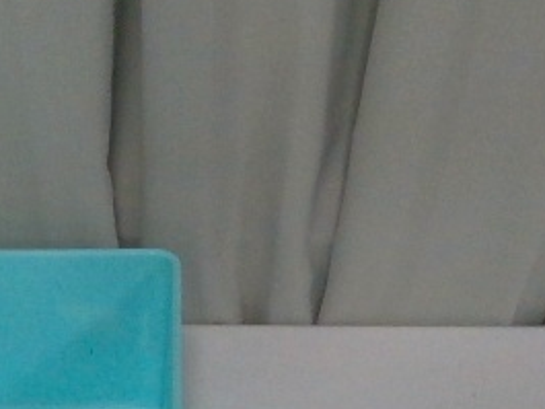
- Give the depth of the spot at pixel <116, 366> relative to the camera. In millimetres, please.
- 448 millimetres.
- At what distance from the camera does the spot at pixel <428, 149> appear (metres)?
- 0.472 metres.
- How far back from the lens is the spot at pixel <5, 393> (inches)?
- 17.6 inches.
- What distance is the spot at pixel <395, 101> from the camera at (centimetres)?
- 45.2 centimetres.
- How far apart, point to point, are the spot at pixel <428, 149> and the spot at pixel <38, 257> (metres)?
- 0.222 metres.
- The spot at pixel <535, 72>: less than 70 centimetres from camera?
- Yes.
